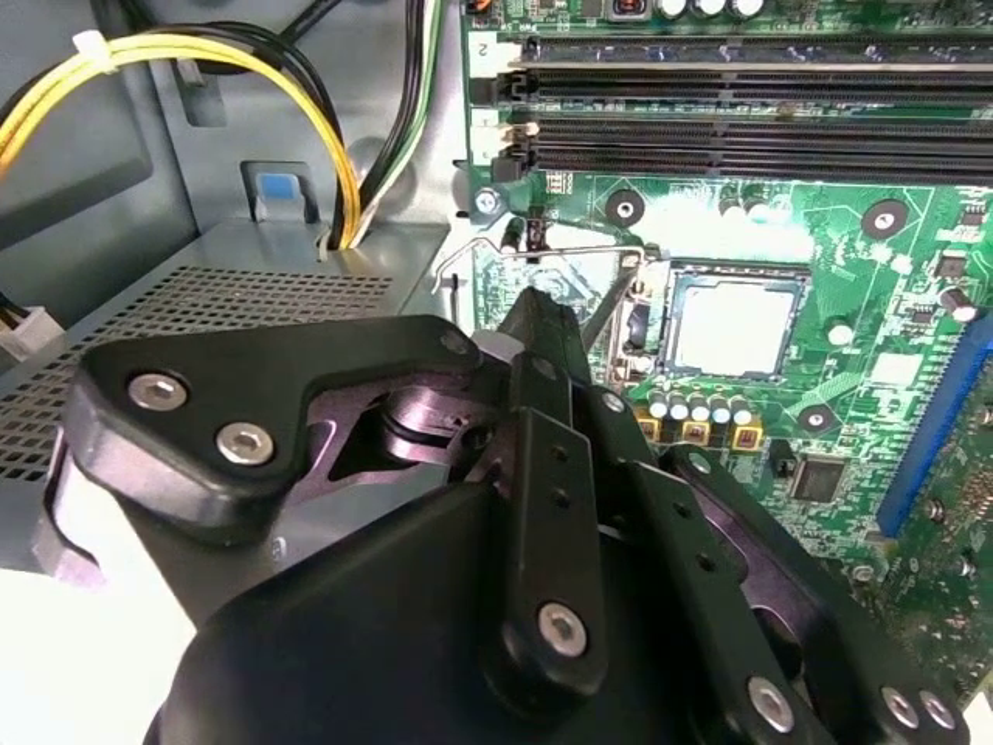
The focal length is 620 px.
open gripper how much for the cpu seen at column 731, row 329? Just about 3.9 cm.
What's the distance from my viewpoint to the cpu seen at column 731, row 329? Roughly 20.2 cm.
